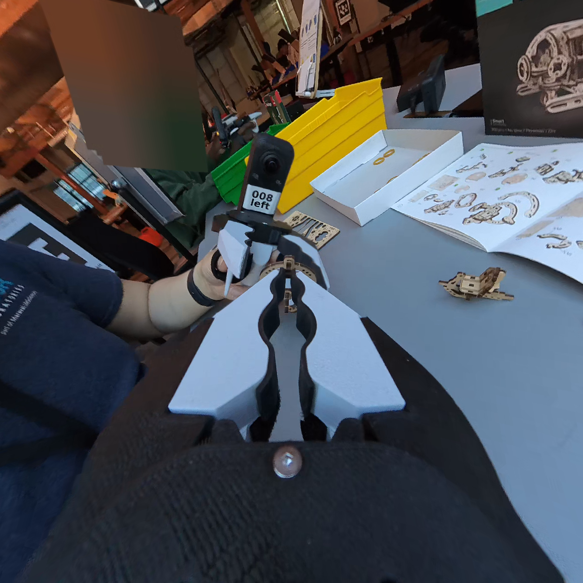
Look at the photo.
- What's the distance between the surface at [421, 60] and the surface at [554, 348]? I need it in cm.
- 415.1 centimetres
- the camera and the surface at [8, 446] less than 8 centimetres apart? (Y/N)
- N
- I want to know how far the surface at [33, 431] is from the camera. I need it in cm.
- 21.0 centimetres
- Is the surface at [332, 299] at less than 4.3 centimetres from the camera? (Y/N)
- N
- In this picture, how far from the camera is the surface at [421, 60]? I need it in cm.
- 291.4 centimetres
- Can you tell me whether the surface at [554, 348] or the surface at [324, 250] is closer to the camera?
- the surface at [554, 348]
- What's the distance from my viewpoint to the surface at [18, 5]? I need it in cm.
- 301.4 centimetres
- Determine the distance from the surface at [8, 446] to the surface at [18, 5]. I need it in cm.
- 557.5 centimetres
